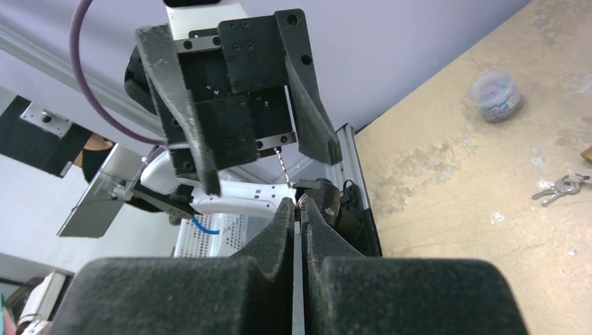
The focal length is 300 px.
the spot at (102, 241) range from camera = 240 centimeters.
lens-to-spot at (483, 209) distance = 42 centimeters.
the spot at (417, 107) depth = 61 centimeters.
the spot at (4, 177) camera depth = 211 centimeters.
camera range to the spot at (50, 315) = 196 centimeters.
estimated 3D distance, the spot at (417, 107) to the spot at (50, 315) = 254 centimeters.
